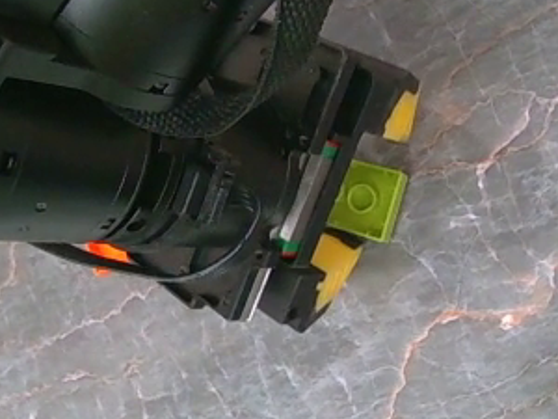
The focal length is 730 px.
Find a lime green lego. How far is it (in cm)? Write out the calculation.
Pixel: (365, 207)
Edges: (358, 236), (378, 166)
Size in the image = √((378 − 358)² + (236 − 166)²) = 73 px
True size ≈ 3.2 cm
Distance = focal length × true size / size in the image = 730 × 3.2 / 73 = 32.0 cm
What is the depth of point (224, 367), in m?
0.36
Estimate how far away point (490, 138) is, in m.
0.32
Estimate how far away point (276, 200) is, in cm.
23.0
